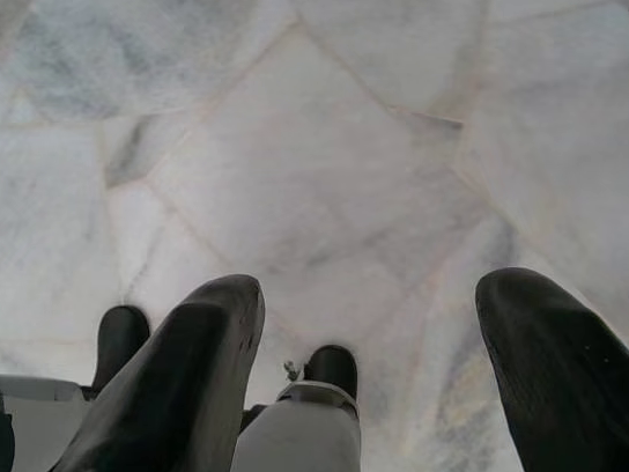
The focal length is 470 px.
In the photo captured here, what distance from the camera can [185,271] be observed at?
65.4cm

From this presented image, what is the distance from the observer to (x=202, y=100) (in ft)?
2.206

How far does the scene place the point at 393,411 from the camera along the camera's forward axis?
61.4 centimetres

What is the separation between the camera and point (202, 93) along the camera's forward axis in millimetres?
673

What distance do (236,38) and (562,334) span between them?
692 millimetres

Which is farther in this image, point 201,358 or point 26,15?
point 26,15

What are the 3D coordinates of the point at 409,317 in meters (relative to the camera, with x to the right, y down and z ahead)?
(0.129, 0.111, 0.622)

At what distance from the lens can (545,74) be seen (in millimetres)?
631

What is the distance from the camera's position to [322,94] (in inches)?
25.90

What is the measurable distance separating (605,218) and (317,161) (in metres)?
0.400

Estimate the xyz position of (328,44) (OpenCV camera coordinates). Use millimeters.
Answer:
(21, -271, 662)

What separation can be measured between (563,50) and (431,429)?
549 millimetres

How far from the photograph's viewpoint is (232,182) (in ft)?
2.162

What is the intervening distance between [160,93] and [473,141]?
1.473ft

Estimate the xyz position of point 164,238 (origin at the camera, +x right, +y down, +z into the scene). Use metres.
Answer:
(-0.210, 0.004, 0.660)

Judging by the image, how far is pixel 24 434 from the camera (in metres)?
0.322

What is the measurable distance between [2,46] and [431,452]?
0.843 metres

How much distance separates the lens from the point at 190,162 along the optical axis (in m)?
0.666

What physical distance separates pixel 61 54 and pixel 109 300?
366 mm
